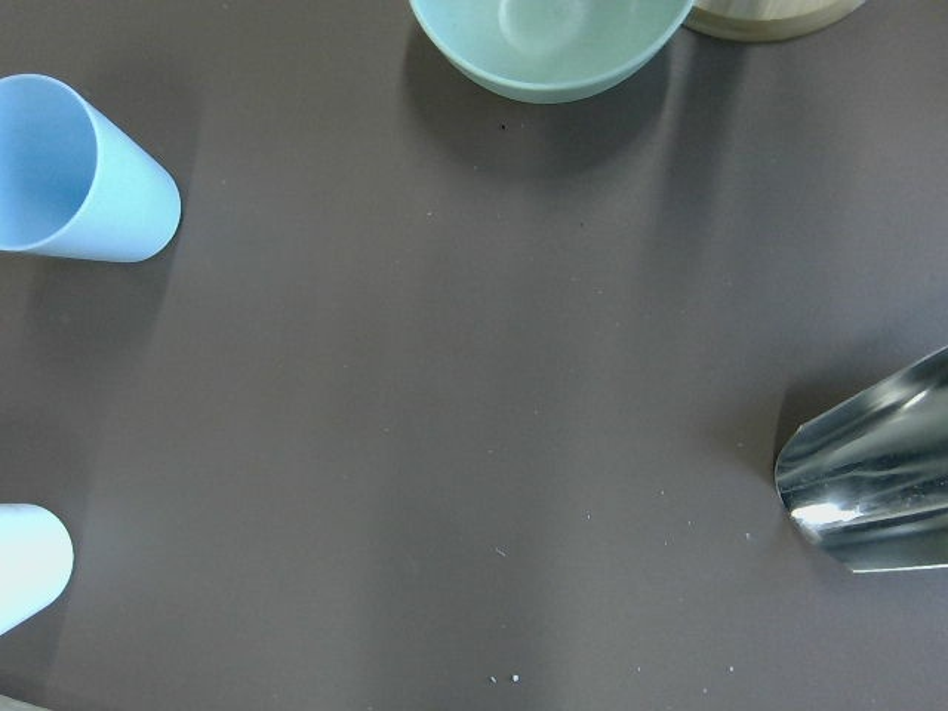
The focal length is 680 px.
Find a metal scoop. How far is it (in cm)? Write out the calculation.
Position in the image: (861, 474)
Edges: (861, 393), (861, 572)
Size in pixels = 572 − 393 = 179 px
Actual size ≈ 8.3 cm
Distance = focal length × actual size / size in pixels = 680 × 8.3 / 179 = 31.5 cm
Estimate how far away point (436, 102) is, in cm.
35.8
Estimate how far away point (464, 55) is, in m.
0.325
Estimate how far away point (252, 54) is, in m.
0.371
